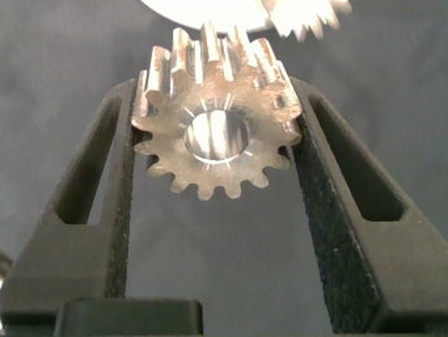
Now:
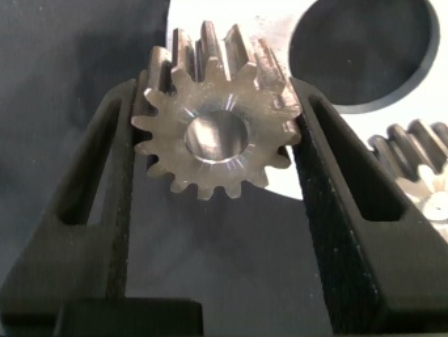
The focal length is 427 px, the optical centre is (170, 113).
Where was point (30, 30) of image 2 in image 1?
out of view
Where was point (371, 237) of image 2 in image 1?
on the gripper
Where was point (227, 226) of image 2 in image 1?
hidden
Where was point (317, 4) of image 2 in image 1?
out of view
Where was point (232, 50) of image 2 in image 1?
on the gripper
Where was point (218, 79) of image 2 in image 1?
moved
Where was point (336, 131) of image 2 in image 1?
on the gripper
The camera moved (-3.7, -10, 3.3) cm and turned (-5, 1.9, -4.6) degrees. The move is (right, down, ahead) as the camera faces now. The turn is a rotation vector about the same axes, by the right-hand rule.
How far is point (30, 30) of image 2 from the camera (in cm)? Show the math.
Same point in image 1: out of view, so can't triangulate
Estimated depth ≈ 16.6 cm
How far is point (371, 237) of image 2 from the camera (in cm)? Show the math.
Same point in image 1: it moves with the camera, so can't triangulate
Estimated depth ≈ 7.2 cm
